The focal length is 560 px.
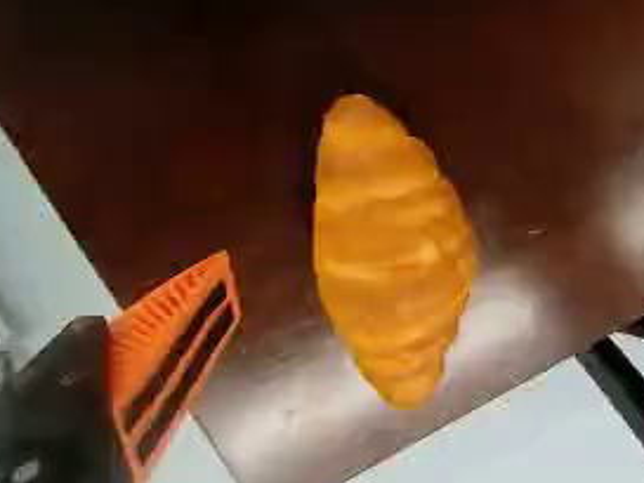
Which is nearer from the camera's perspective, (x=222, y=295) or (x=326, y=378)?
(x=222, y=295)

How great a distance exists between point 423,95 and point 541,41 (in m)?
0.060

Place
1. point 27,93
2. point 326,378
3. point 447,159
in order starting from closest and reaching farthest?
1. point 27,93
2. point 447,159
3. point 326,378

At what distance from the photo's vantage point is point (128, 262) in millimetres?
250

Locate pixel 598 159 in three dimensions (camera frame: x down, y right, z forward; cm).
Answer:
(-3.9, 13.3, 25.5)

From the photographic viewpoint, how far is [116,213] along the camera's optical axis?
0.241 m

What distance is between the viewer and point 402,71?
9.03 inches

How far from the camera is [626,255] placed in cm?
27.9

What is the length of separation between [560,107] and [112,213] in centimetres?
19.3

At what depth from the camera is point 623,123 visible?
249 mm

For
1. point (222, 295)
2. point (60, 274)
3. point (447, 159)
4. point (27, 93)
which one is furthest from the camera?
point (60, 274)

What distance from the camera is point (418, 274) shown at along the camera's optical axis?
21.7 cm

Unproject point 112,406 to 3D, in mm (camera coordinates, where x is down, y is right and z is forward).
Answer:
(33, -42, 140)

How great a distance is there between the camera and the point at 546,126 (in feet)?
0.805

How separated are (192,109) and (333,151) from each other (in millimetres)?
57

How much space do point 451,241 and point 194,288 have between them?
3.80 inches

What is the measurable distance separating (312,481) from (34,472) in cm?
20.0

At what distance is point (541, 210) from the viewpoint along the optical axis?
0.263m

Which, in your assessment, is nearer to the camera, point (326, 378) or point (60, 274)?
point (326, 378)

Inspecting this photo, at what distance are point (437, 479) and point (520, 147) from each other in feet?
3.907

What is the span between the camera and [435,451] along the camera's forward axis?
1.259 metres

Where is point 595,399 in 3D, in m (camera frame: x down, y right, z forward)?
(0.368, 0.623, 1.271)
